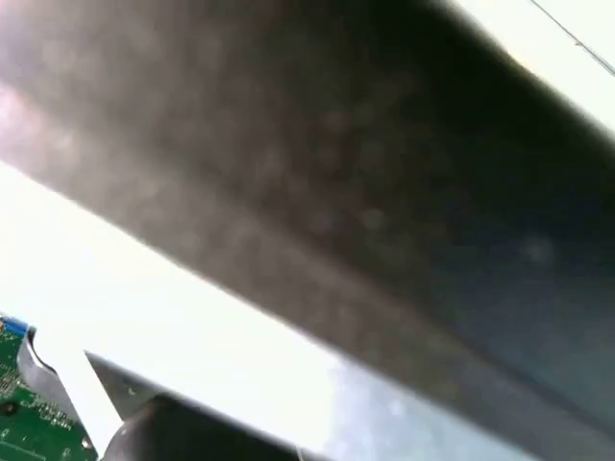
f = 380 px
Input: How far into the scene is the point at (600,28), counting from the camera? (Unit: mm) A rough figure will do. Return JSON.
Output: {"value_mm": 133}
